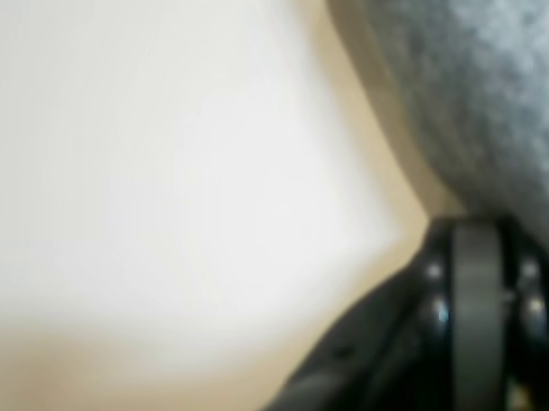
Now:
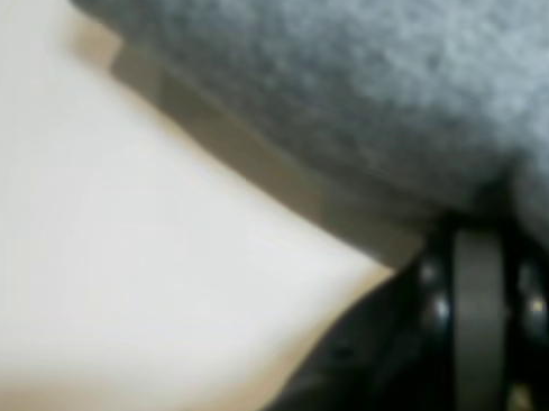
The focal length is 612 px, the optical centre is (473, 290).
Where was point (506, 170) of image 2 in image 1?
moved
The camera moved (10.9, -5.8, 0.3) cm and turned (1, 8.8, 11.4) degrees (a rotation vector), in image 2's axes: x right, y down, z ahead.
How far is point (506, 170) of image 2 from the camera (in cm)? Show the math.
Same point in image 1: it moved, so can't triangulate
Estimated depth ≈ 9.8 cm
